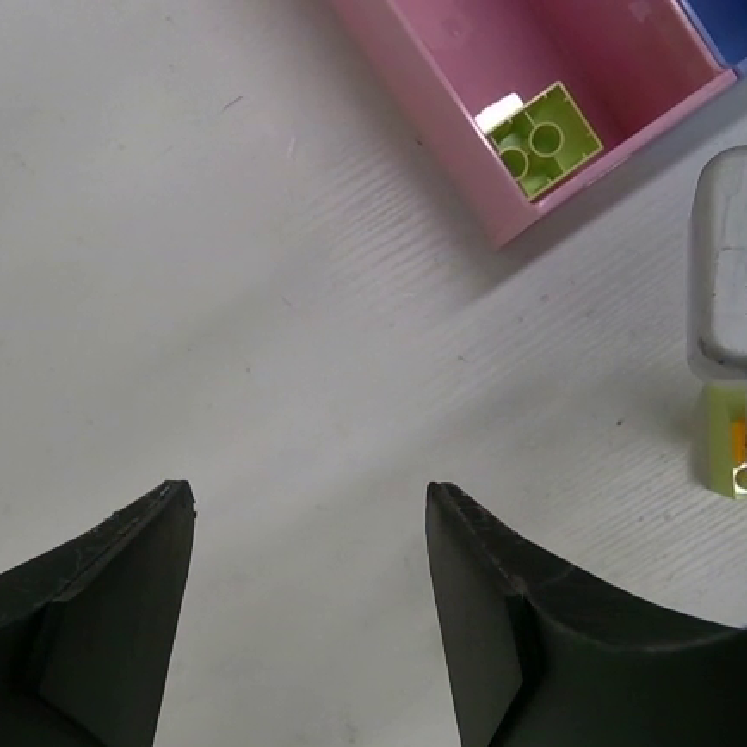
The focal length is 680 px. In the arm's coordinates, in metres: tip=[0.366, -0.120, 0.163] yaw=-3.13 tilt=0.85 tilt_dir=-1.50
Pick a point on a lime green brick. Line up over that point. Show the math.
Lime green brick: pixel (549, 138)
Going straight down, the gripper lands at: (340, 446)
Gap right in the image ~ 0.084 m
Gap up in the image ~ 0.122 m
Image right, in the arm's axes = (cos(yaw), sin(yaw)) = (cos(-3.13), sin(-3.13)) = (-1.000, -0.012)
Image up, in the arm's axes = (-sin(yaw), cos(yaw)) = (0.012, -1.000)
Move = gap right * image right + gap up * image up = 0.084 * (-1.000, -0.012) + 0.122 * (0.012, -1.000) = (-0.083, -0.123) m
New position = tip + move = (0.366, -0.120) + (-0.083, -0.123) = (0.283, -0.243) m
Length of the move = sqrt((-0.083)**2 + (-0.123)**2) = 0.148 m
Lined up to begin with (within 0.02 m)? 0.148 >= 0.02, so no
